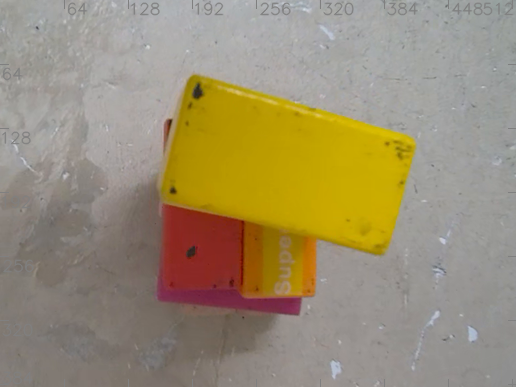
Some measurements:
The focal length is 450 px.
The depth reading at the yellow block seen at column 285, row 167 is 112 millimetres.
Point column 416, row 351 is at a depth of 244 millimetres.
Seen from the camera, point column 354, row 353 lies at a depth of 235 millimetres.
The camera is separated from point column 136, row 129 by 200 millimetres.
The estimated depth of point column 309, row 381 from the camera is 230 millimetres.
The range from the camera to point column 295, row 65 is 219 millimetres.
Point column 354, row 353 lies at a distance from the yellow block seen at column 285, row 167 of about 152 millimetres.
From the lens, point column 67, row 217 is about 193 millimetres away.
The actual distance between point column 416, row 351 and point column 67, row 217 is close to 183 millimetres.
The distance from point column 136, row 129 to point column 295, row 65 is 79 millimetres.
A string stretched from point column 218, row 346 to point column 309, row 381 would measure 49 millimetres.
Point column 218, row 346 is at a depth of 216 millimetres.
